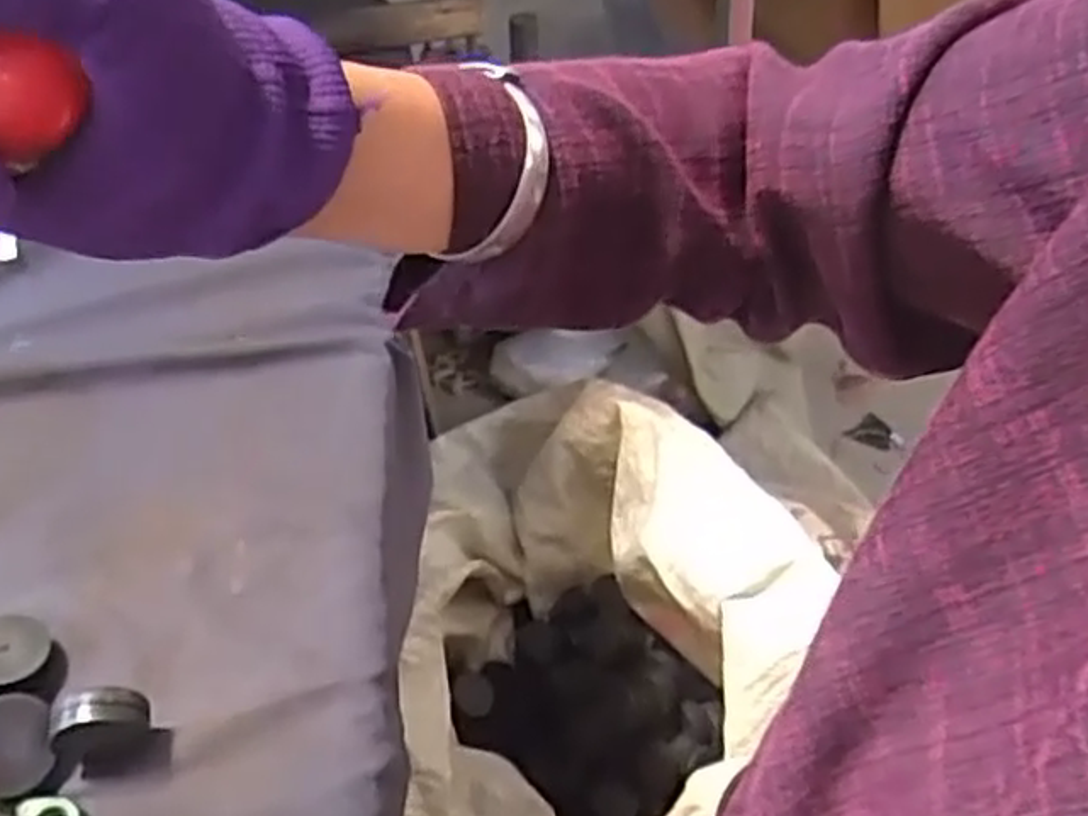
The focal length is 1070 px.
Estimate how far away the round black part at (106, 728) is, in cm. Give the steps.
Edges: (48, 723), (151, 723)
True size ≈ 3.6 cm
Size in pixels = 151 − 48 = 103 px
Distance = focal length × true size / size in pixels = 1070 × 3.6 / 103 = 37.4 cm
